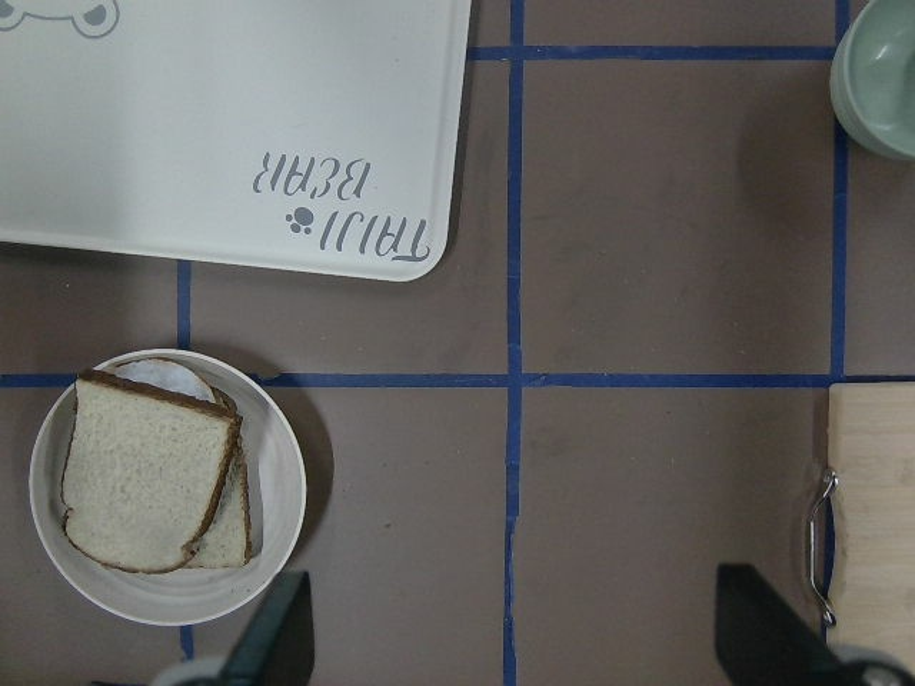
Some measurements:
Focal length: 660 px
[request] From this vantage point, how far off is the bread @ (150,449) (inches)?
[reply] approximately 17.8 in
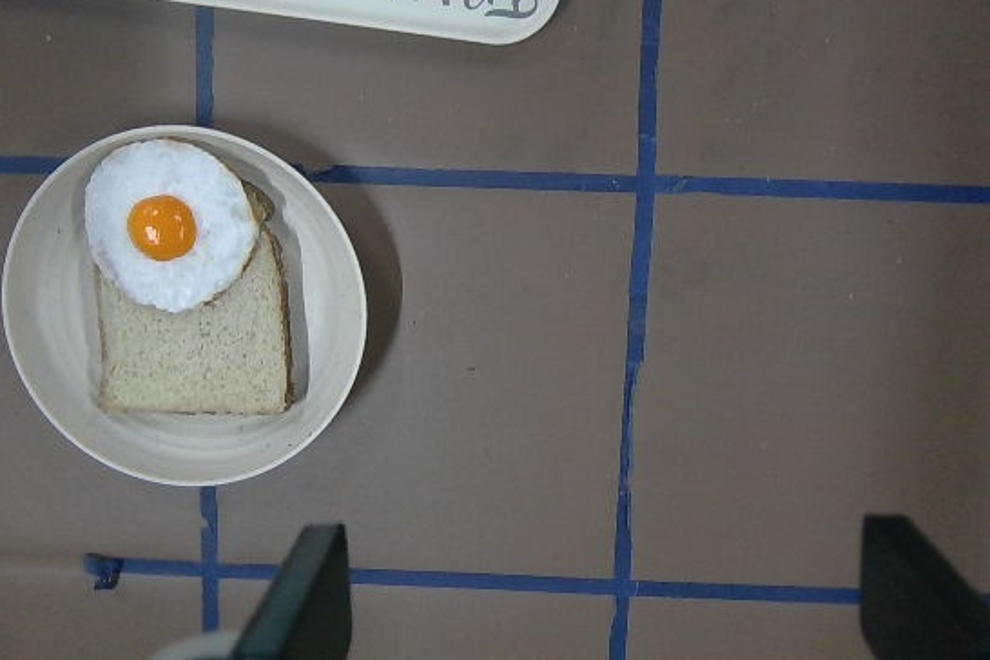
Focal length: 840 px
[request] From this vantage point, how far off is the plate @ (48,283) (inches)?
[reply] approximately 18.4 in
